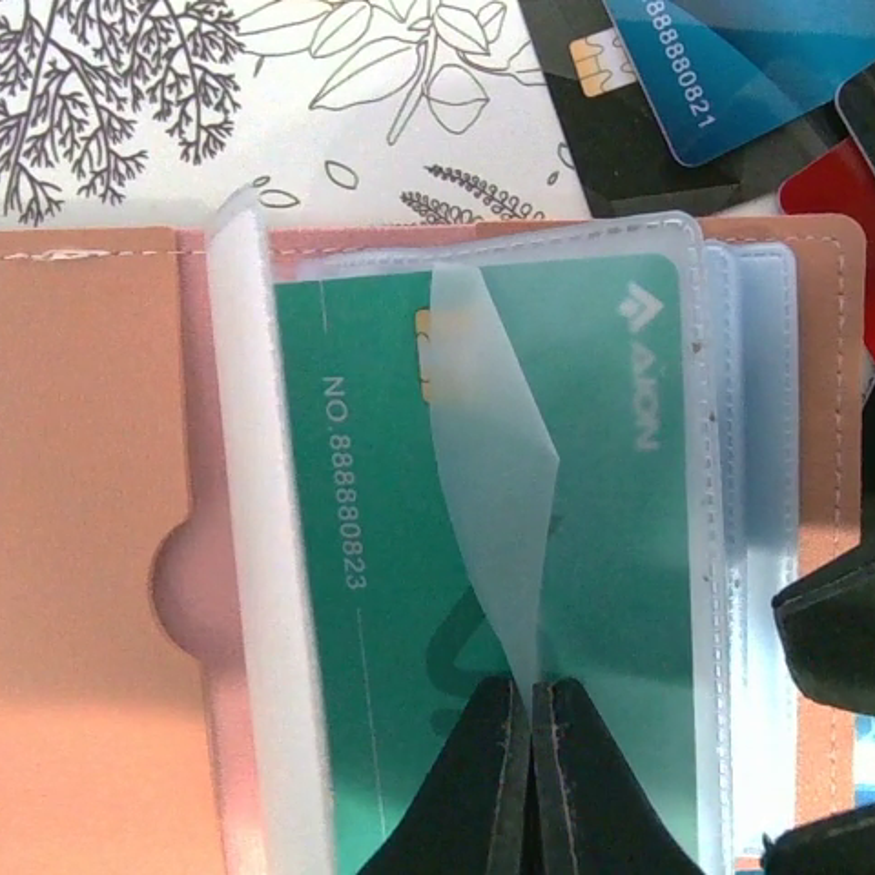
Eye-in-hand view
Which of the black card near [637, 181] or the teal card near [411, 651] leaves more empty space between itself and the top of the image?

The teal card

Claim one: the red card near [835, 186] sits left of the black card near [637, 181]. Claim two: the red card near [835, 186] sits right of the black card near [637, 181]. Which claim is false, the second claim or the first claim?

The first claim

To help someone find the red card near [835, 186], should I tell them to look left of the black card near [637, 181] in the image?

No

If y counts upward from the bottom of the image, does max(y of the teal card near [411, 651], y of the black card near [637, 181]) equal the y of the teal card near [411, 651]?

No

